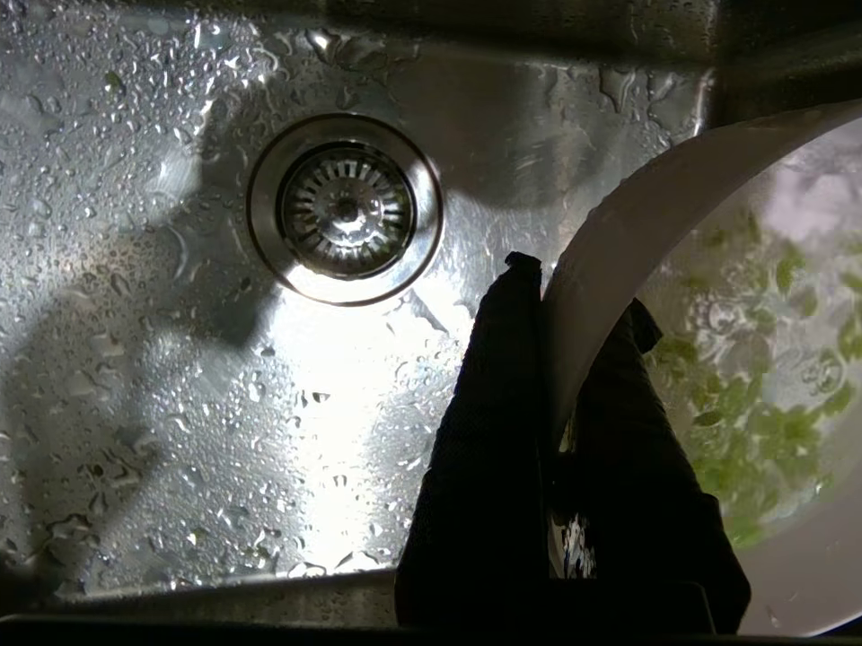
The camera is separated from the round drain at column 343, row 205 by 37.8 cm.
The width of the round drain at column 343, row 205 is 12.1 cm.
